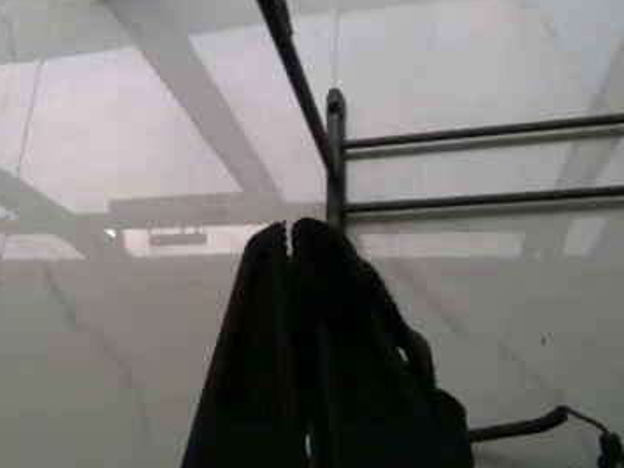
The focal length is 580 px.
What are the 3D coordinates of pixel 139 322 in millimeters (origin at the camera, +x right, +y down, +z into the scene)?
(-349, 179, 1116)

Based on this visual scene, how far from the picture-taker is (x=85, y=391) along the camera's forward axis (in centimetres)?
107.4

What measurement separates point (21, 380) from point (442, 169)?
943 millimetres

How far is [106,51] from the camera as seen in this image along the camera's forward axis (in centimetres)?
136.0

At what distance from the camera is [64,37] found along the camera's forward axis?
54.94 inches

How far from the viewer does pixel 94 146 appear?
50.31 inches

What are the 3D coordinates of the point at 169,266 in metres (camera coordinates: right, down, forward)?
(-0.295, 0.067, 1.154)

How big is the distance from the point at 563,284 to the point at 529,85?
0.396 metres

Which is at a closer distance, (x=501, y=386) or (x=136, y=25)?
(x=501, y=386)

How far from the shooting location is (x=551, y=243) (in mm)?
1068

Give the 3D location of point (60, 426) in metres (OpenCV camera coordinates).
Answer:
(-0.491, 0.377, 1.051)

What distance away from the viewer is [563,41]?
119.2cm

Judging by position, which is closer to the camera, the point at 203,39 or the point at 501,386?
the point at 501,386

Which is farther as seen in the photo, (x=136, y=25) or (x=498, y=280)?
(x=136, y=25)

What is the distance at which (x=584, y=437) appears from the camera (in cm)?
96.5

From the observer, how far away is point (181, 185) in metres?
1.210

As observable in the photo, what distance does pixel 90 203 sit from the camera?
4.036 ft

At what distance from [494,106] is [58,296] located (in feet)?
3.179

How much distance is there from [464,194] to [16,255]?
96.0 centimetres

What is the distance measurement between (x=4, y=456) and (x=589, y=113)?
129.6cm

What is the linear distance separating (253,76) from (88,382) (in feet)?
2.432
